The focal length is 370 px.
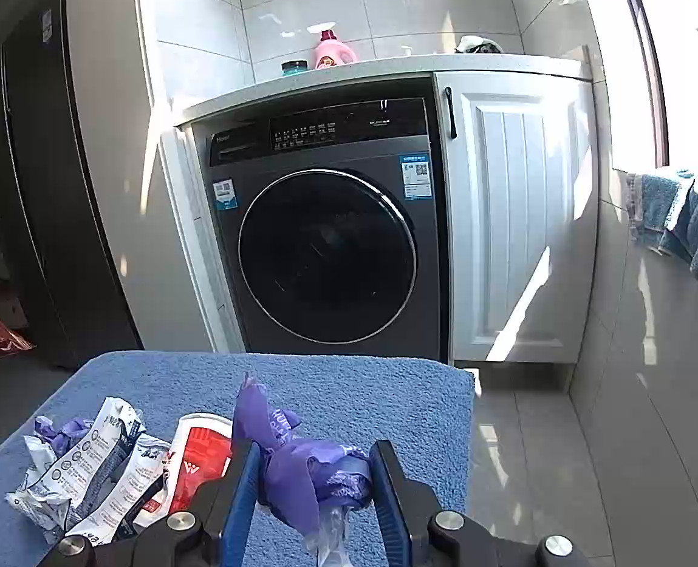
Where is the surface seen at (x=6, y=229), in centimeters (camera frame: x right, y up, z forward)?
(-158.6, 36.5, 121.7)

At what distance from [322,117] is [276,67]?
31.24 inches

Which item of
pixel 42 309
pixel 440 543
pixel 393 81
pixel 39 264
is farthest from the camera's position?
pixel 42 309

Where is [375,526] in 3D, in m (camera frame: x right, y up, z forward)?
(0.023, -0.172, 0.227)

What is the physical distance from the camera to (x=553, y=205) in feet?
2.69

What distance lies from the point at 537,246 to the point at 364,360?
0.66 meters

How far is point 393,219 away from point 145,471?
75.5 centimetres

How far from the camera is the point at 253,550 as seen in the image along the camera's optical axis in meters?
0.21

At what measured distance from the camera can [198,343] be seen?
43.39 inches

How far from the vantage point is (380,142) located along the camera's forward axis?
83.8cm

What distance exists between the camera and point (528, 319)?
943mm

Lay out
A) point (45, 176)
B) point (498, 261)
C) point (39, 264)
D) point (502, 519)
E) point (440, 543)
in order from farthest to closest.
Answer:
point (39, 264)
point (45, 176)
point (498, 261)
point (502, 519)
point (440, 543)

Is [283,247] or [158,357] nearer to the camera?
[158,357]

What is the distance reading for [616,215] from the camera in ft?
2.29

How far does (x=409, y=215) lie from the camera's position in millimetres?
885

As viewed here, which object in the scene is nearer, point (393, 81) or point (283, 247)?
point (393, 81)

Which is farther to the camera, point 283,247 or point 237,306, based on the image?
point 237,306

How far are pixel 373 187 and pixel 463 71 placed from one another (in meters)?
0.37

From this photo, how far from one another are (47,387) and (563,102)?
233.9 cm

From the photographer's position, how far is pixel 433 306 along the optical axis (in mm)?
954

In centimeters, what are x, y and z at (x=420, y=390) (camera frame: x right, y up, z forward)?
(7.6, -10.9, 37.2)

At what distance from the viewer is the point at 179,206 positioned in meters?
0.95

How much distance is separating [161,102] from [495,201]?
90.8 centimetres
